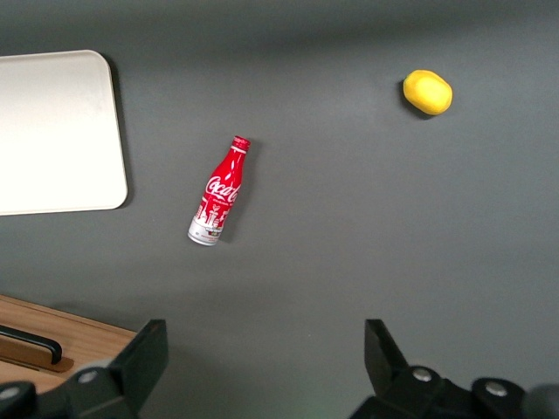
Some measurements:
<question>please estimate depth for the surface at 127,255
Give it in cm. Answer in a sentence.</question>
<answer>The distance between the camera and the surface at 127,255 comes out to 61.7cm.</answer>
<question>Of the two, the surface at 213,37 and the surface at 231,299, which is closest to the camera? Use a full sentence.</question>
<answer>In the depth comparison of the surface at 213,37 and the surface at 231,299, the closer one is the surface at 213,37.</answer>
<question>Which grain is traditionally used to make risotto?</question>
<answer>Rice, often arborio</answer>
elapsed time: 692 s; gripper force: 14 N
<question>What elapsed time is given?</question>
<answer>The elapsed time given is 692 s.</answer>
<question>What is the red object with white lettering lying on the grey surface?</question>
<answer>A Coca-Cola bottle</answer>
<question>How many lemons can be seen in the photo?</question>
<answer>Just one</answer>
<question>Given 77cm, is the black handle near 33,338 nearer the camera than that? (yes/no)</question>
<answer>Yes</answer>
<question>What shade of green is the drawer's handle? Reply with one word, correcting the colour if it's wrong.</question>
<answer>Black</answer>
